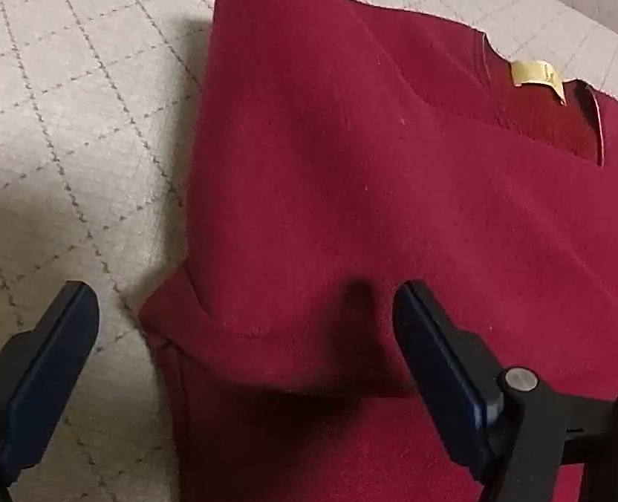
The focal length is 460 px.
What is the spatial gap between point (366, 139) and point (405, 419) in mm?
86

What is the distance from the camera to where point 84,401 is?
0.117 m

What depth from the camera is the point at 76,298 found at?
0.322 ft

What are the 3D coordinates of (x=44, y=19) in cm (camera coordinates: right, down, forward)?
(-12.3, -10.5, 16.8)

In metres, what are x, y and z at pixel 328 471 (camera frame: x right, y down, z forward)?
(0.007, 0.064, 0.122)

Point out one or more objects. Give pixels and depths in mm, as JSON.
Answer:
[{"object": "dark red shirt", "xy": [415, 214], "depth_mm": 134}]

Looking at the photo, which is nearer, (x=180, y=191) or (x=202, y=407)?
(x=202, y=407)

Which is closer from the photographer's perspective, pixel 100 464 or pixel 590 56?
pixel 100 464

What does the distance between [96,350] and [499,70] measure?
0.819 feet

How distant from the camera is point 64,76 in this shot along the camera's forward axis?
15.8cm

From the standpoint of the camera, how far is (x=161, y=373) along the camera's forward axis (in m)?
0.128

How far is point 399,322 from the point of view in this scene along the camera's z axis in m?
0.114

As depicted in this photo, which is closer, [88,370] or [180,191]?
[88,370]

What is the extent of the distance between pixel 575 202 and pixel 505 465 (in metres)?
0.171

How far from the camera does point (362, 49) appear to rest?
145mm

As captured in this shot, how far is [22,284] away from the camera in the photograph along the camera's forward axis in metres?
0.123

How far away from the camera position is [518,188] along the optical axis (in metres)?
0.180

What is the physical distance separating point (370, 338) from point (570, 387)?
91mm
